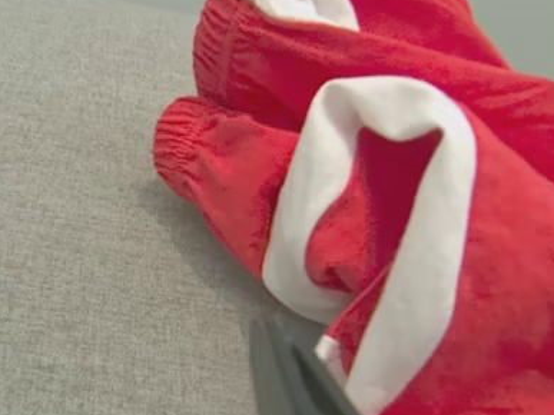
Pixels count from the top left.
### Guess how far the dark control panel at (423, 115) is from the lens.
No dark control panel visible.

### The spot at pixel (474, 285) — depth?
7.1 in.

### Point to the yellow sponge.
Not in view.

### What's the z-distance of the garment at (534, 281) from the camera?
7.3 in.

